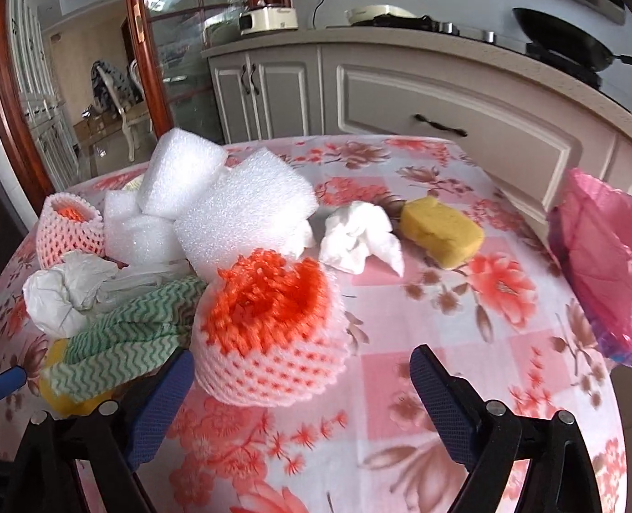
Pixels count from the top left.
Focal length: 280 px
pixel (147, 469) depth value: 11.0 centimetres
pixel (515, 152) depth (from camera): 42.4 centimetres
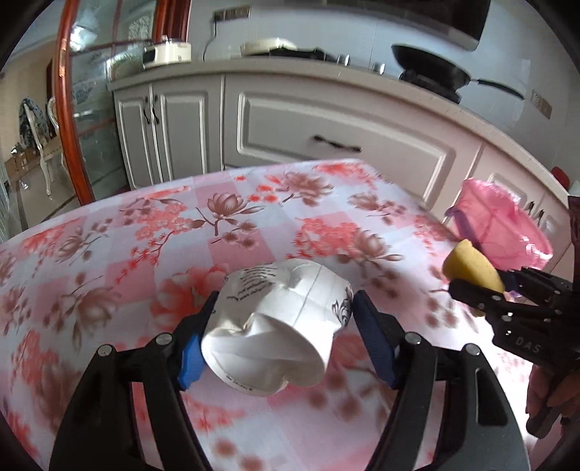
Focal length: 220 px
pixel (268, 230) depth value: 23.7 centimetres
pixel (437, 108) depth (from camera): 35.4 centimetres
